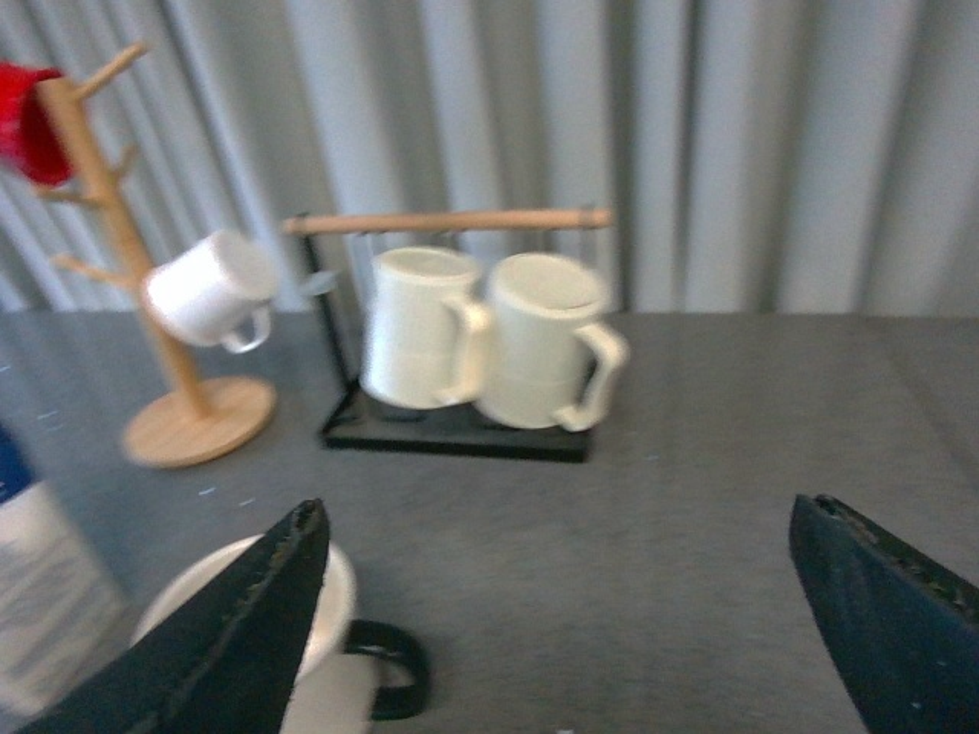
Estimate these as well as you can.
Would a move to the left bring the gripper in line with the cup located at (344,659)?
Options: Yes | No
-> Yes
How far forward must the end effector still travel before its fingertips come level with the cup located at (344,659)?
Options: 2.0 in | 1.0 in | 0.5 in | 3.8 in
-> 3.8 in
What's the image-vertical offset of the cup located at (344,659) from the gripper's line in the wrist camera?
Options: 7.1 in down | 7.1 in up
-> 7.1 in down
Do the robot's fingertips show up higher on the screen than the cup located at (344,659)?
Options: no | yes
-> yes
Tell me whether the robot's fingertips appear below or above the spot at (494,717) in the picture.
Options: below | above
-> above
